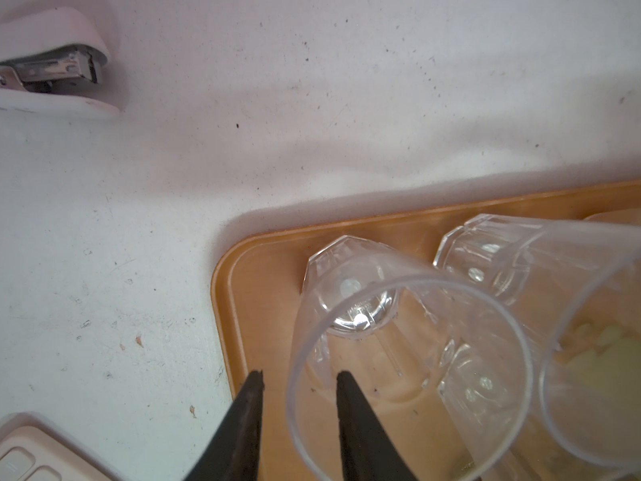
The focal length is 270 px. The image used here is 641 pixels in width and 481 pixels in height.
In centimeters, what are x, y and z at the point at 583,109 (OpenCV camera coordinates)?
(15.3, -7.2, 17.1)

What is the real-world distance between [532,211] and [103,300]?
10.86 inches

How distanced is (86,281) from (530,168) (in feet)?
0.928

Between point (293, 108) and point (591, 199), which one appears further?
point (591, 199)

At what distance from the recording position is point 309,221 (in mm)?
166

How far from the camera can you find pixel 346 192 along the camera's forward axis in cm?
16.5

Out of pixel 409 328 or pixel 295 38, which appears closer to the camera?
pixel 295 38

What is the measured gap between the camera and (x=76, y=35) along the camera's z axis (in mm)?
110

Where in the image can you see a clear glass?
[408, 317]

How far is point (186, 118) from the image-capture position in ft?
0.468

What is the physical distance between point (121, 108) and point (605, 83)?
0.274 metres

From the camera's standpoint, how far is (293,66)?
5.65 inches

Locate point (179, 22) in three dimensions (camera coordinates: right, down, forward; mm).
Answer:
(-73, -105, 131)

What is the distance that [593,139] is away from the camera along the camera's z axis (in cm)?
17.6

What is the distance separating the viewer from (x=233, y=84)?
5.57 inches

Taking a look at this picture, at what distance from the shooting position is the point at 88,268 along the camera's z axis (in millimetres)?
156

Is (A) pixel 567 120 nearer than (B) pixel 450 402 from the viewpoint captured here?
Yes

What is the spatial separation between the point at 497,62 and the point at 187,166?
18.2 centimetres
